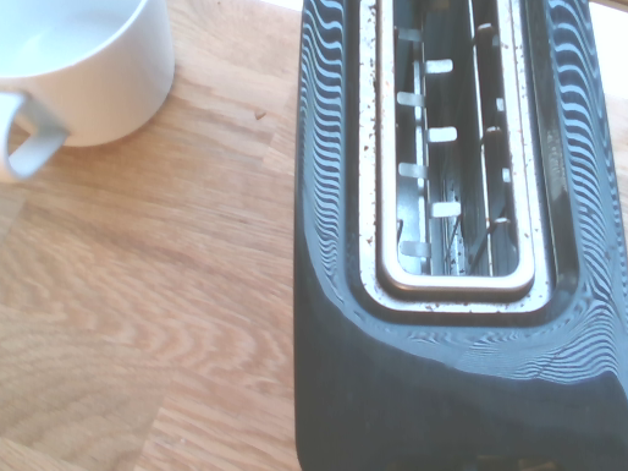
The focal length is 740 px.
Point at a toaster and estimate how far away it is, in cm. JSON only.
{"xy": [466, 341], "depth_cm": 17.5}
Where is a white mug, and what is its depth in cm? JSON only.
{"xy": [53, 17], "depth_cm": 38.9}
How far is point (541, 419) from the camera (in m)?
0.167
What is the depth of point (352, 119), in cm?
20.3
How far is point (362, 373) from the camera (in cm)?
17.2
